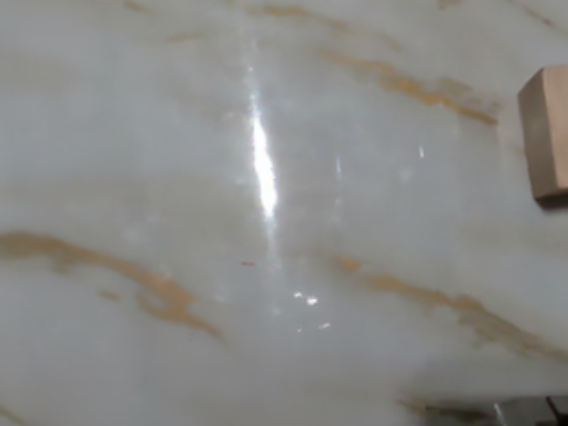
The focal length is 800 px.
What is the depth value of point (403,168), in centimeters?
It's roughly 36.6 centimeters from the lens.
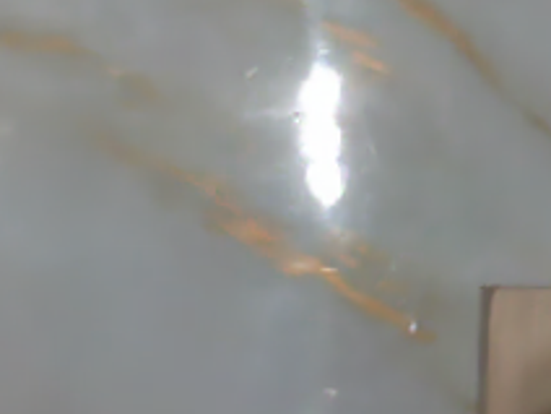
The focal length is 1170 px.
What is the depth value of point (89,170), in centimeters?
It's roughly 27.0 centimeters from the lens.
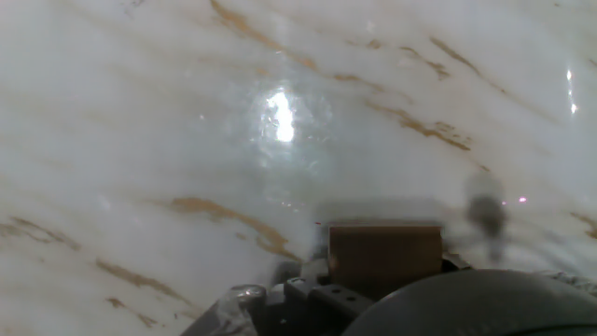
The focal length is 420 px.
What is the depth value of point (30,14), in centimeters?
It's roughly 32.2 centimeters from the lens.
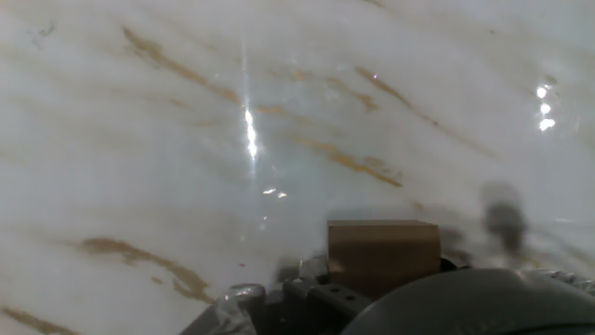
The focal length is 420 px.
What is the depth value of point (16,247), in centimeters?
It's roughly 30.0 centimeters from the lens.
